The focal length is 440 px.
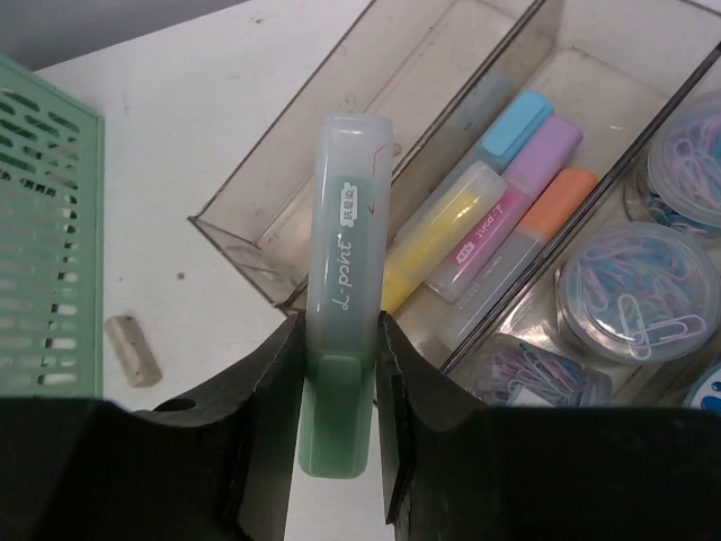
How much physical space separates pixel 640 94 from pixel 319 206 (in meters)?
0.223

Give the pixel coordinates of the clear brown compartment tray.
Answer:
(231,231)

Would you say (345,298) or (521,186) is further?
(521,186)

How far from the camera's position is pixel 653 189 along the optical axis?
7.86 inches

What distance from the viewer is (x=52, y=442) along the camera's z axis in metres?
0.032

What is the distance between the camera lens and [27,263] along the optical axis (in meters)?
0.291

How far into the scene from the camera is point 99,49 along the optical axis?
1.317ft

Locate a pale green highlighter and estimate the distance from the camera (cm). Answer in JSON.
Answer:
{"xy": [344, 214], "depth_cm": 12.9}

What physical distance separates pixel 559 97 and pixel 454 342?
158 millimetres

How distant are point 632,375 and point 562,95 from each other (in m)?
0.164

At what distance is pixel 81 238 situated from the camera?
13.10 inches

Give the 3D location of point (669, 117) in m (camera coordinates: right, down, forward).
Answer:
(0.139, -0.072, 0.197)

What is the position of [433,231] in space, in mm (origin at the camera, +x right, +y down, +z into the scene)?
(40, -25, 245)

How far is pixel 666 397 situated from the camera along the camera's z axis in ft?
0.712

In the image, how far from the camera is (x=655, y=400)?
0.219 meters

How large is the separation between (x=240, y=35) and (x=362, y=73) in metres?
0.137

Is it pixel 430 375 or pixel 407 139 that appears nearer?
pixel 430 375

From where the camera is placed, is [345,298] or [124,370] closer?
[345,298]

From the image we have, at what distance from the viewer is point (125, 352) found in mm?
304
